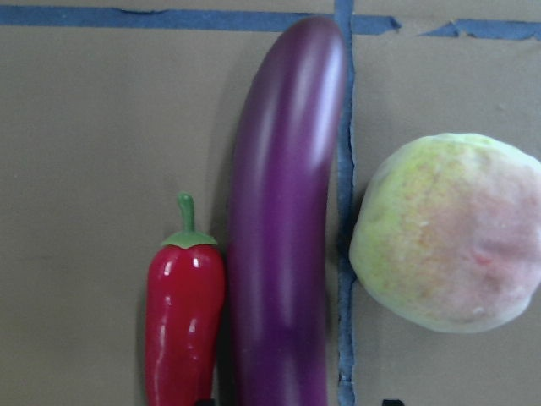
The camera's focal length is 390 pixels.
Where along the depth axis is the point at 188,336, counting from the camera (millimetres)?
154 millimetres
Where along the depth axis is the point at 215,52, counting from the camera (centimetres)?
19.2 centimetres
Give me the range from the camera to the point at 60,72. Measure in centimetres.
18.6 centimetres
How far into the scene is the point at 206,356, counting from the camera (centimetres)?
15.7 centimetres
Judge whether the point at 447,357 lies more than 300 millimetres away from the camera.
No
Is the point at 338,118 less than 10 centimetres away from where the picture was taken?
No
